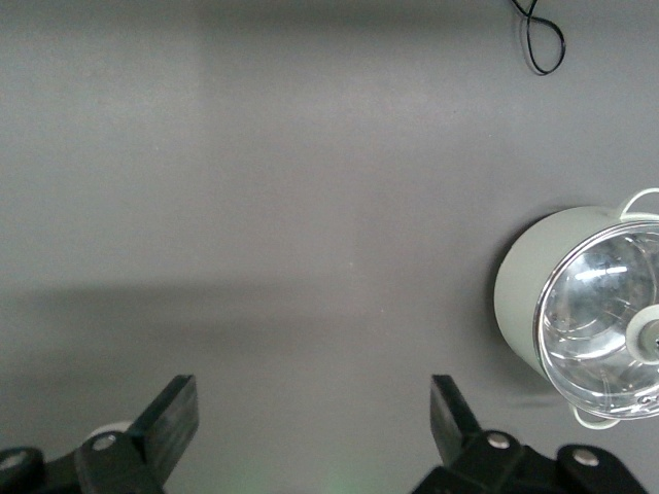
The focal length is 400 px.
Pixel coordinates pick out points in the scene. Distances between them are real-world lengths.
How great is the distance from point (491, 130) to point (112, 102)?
20.01 inches

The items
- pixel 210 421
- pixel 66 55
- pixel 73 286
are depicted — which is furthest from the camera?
pixel 210 421

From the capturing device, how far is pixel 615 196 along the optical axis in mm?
570

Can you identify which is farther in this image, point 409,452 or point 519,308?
point 409,452

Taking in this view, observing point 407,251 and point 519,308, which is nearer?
point 519,308

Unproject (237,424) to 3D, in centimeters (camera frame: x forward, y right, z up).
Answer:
(60.9, -14.6, -27.1)

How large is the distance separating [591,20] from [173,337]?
2.374 ft

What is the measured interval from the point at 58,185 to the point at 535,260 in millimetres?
637

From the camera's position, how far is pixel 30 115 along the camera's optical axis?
515mm

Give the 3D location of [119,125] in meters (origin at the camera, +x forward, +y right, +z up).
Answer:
(0.522, -0.280, 0.163)

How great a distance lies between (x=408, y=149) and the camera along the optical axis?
21.49 inches

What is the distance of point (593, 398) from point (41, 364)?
0.752 metres

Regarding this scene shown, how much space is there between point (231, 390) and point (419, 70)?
0.530 m

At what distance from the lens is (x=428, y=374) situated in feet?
1.995

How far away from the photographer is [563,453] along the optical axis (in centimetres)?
10.0

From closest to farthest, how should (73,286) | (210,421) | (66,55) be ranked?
(66,55) → (73,286) → (210,421)

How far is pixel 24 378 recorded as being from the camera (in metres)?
0.579

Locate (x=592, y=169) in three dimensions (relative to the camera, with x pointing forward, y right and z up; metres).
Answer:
(0.562, 0.370, 0.113)

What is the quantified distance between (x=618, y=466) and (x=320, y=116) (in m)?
0.502

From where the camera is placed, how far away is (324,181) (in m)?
0.549

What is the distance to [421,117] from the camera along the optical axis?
53.9 centimetres

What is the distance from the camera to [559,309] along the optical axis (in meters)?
0.560
